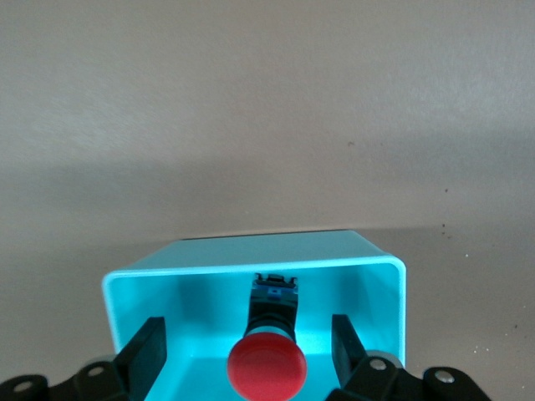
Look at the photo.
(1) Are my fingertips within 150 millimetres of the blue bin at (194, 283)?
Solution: yes
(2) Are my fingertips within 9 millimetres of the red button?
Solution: no
